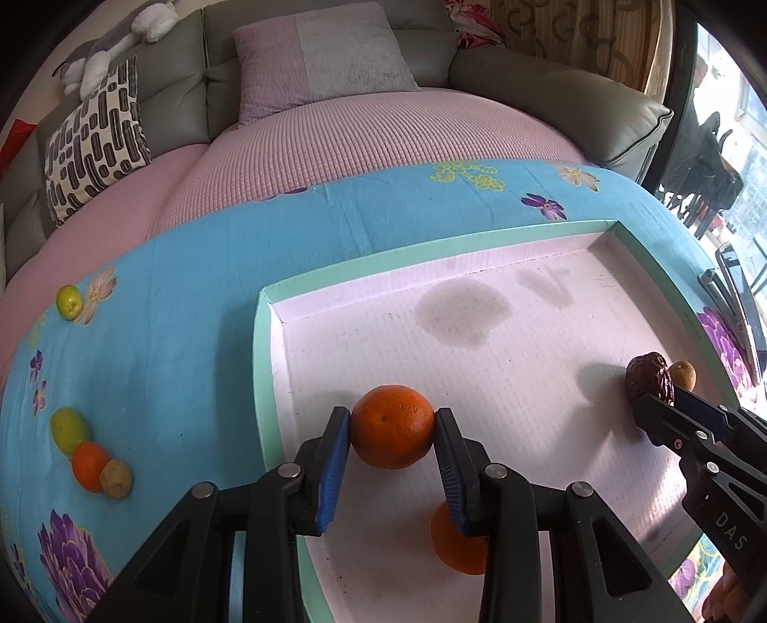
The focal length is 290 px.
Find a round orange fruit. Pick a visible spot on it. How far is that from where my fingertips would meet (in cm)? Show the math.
Where the fingertips would meet: at (388, 414), depth ≈ 13.1 cm
Round orange fruit: at (393, 427), depth ≈ 10.5 cm
Ahead = object depth − fingertip depth = 10.5 − 13.1 = -2.6 cm
Right of the fingertips ≈ 0.2 cm
Down from the fingertips ≈ -0.2 cm
Straight-line distance = √(ahead² + right² + down²) = √((-2.6)² + 0.2² + (-0.2)²) = 2.6 cm
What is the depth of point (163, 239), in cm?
23.5
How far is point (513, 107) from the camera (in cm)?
47.1
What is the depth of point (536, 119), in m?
0.417
